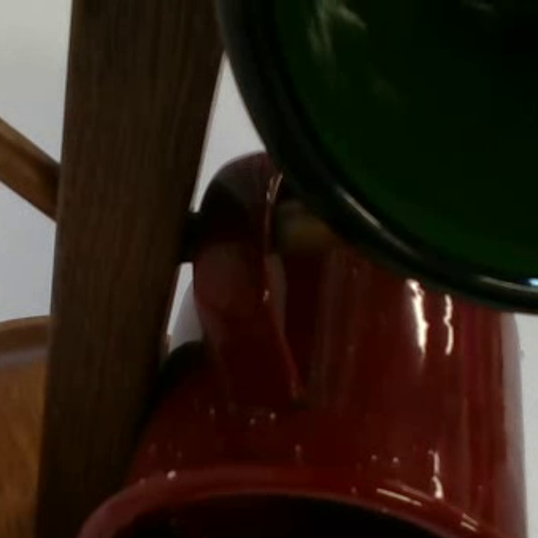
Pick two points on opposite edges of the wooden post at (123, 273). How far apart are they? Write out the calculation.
True span: about 2.3 cm
Opposite edges: (54, 268), (175, 277)
Apparent span = sqrt((175 - 54)^2 + (277 - 268)^2) = 121 px
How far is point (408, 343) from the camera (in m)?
0.197
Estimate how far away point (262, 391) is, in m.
0.183
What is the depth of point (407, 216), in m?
0.117
